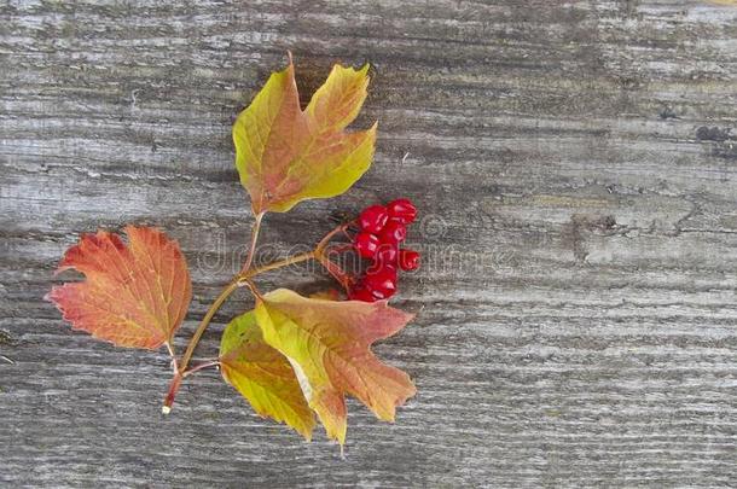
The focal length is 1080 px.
### depth from camera for the cluster of red berries at (383,249)
(in inches) Roughly is fine. Leave out the unit.
15

### depth from camera for the leaf stem at (247,283)
(in inches) Roughly is fine. Leave out the unit.
15

### depth from camera for the maple-shaped leaf at (336,353)
(in inches) Roughly is fine. Leave out the unit.
15

### depth from camera for the viburnum sprig at (279,320)
(in inches) Roughly is fine. Leave out the unit.
15

